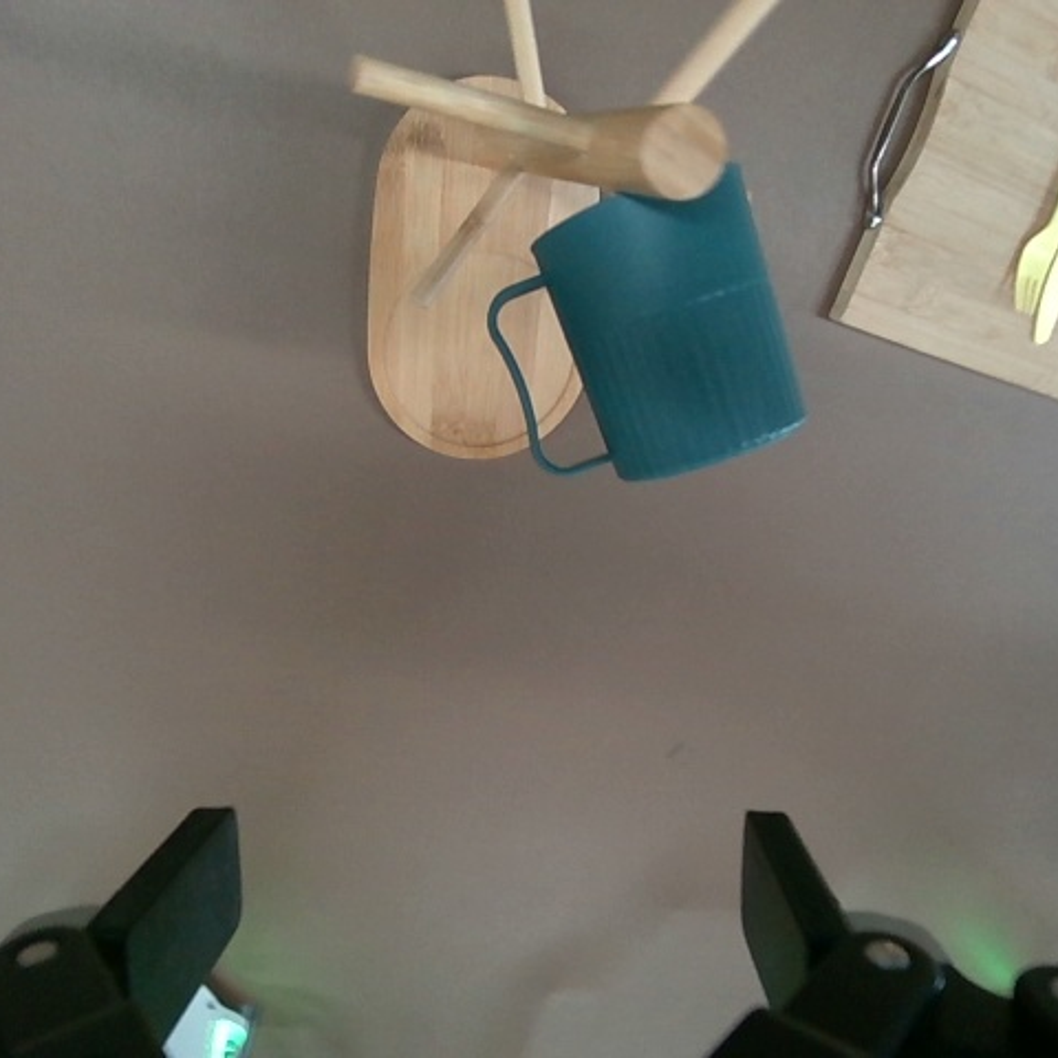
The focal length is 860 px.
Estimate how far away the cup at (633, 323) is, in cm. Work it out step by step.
Actual size ≈ 9.4 cm
Edges: (601, 202), (674, 472)
Size in pixels = √((674 - 601)² + (472 - 202)²) = 280 px
Depth = focal length × actual size / size in pixels = 860 × 9.4 / 280 = 28.9 cm
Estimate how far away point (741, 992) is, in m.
0.871
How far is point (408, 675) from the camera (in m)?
0.621
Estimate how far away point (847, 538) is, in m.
0.665
